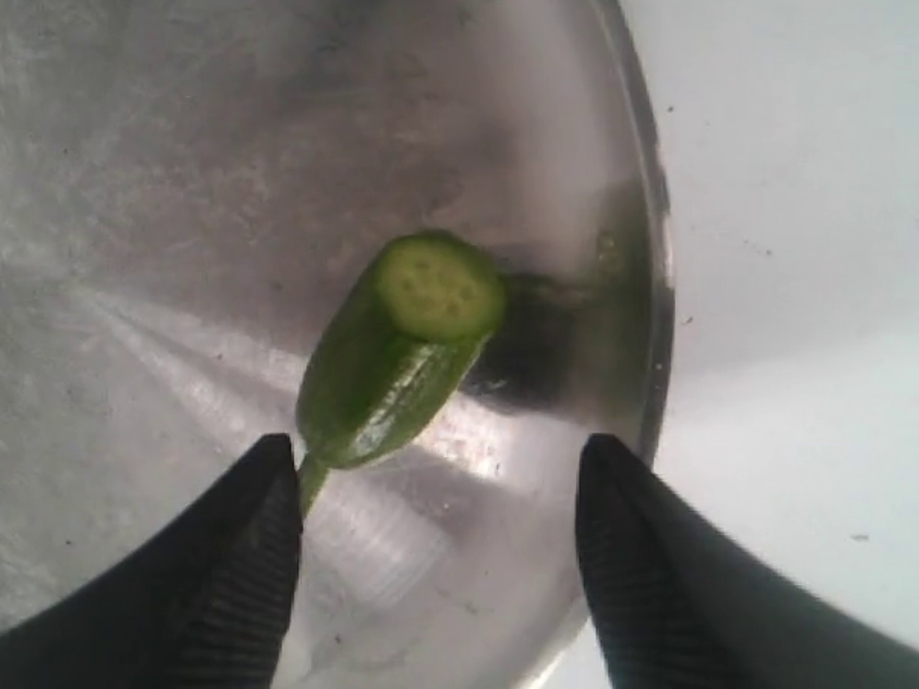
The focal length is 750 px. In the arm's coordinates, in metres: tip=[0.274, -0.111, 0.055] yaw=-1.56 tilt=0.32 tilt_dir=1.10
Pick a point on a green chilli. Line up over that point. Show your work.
Green chilli: pixel (403, 346)
Going straight down, the gripper lands at: (483, 415)
Error right in the image ≈ -0.012 m
Error up in the image ≈ 0.017 m
Image right, in the arm's axes = (cos(yaw), sin(yaw)) = (cos(-1.56), sin(-1.56)) = (0.011, -1.000)
Image up, in the arm's axes = (-sin(yaw), cos(yaw)) = (1.000, 0.011)
Move = error right * image right + error up * image up = -0.012 * (0.011, -1.000) + 0.017 * (1.000, 0.011) = (0.017, 0.012) m
Goal = tip + move = (0.274, -0.111) + (0.017, 0.012) = (0.291, -0.099) m
Distance to move = sqrt(0.017^2 + 0.012^2) = 0.021 m
Lined up to begin with (within 0.02 m)? 0.021 >= 0.02, so no
